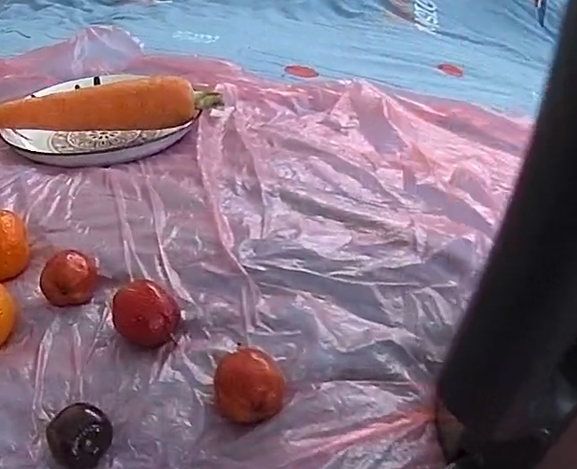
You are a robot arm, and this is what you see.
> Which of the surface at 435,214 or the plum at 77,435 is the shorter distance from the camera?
the plum at 77,435
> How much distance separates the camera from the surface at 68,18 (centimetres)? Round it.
roughly 95 cm
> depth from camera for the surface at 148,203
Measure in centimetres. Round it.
roughly 36 cm
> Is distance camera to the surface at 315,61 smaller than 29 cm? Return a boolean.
false
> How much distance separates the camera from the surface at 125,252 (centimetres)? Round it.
roughly 32 cm
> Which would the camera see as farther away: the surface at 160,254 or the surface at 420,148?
the surface at 420,148
